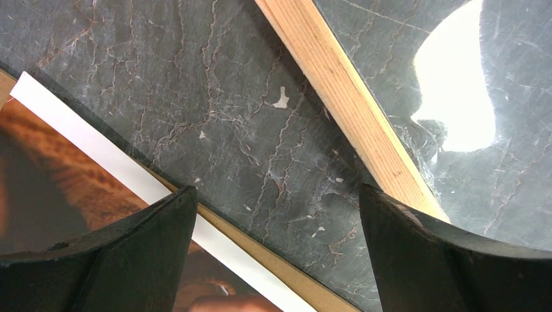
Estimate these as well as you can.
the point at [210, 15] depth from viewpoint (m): 0.132
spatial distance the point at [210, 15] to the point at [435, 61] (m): 0.107
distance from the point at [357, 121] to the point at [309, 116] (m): 0.024
